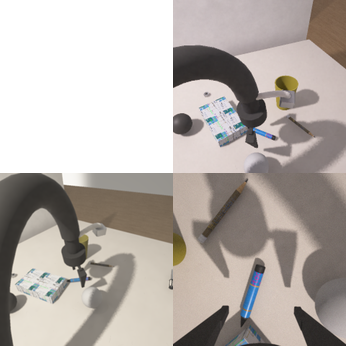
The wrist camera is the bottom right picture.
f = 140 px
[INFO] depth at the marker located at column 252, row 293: 203 mm
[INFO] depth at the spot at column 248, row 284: 219 mm
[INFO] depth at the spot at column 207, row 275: 230 mm
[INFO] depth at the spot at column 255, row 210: 213 mm
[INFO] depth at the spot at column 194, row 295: 235 mm
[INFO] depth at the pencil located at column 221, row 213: 212 mm
